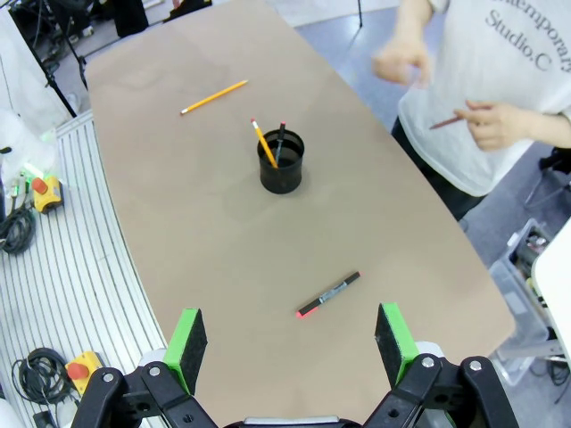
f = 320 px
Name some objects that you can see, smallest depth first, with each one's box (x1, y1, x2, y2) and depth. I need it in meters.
black marker: [296, 272, 360, 318], 0.539 m
black pen cup: [257, 129, 304, 194], 0.576 m
clear plastic bin: [489, 259, 549, 386], 1.328 m
clear plastic bin: [501, 218, 552, 326], 1.353 m

